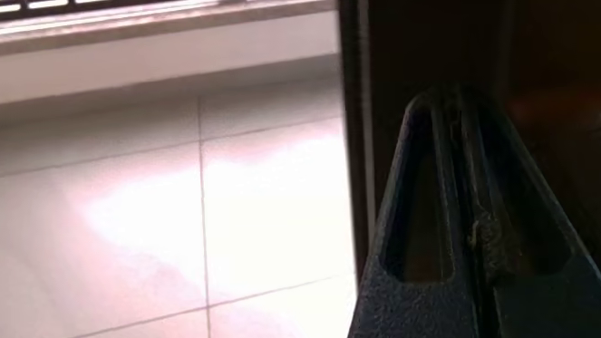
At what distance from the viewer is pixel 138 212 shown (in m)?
1.611

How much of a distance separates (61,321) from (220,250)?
0.359 m

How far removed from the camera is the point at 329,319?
1313 millimetres

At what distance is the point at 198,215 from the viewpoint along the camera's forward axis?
5.187ft

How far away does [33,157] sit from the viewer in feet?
5.959

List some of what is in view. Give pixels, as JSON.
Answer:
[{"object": "short bar handle", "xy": [585, 19]}]

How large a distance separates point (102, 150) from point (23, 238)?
0.327 metres

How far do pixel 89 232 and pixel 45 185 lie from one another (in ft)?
0.789

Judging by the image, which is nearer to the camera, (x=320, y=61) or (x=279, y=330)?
(x=279, y=330)

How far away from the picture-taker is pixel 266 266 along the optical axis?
143.6cm

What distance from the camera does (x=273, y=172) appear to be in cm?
166.6

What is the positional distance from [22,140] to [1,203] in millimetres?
253

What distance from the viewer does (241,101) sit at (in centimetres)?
189.6

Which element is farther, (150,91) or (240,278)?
(150,91)

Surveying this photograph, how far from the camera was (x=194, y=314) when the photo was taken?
1369 mm

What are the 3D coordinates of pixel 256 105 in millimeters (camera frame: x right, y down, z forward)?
(-131, -201, 1875)

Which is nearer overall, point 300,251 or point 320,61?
point 300,251

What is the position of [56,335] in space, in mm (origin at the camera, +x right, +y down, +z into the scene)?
(-505, 350, 1379)
